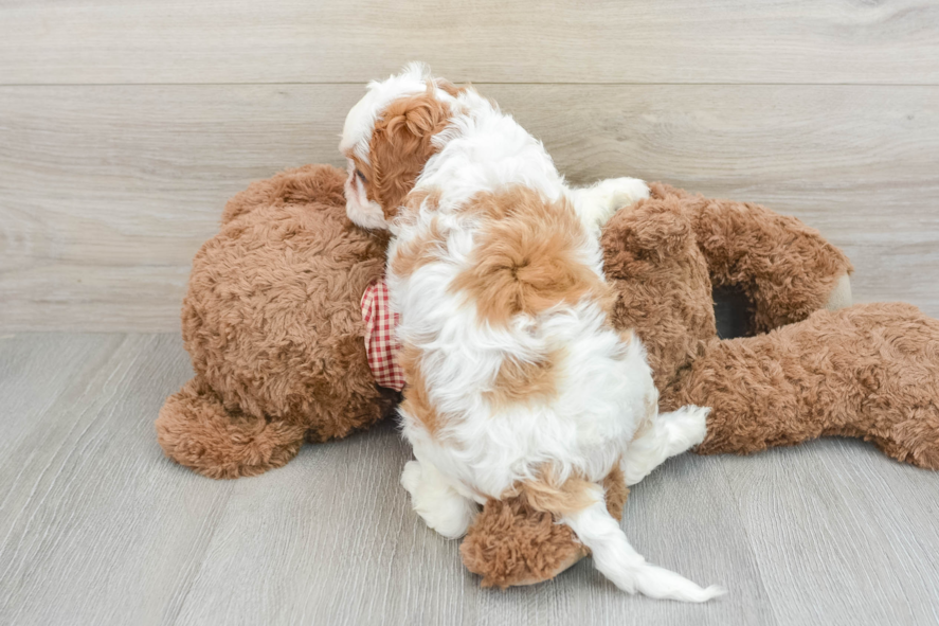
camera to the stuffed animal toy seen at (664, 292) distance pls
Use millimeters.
591 mm.
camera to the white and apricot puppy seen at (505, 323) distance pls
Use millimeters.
511 mm.
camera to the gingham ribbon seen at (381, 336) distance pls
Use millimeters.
599 mm.
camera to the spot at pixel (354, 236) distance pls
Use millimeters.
628 mm.
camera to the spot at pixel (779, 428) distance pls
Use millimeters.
626 mm.
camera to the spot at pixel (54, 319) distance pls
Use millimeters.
793 mm.
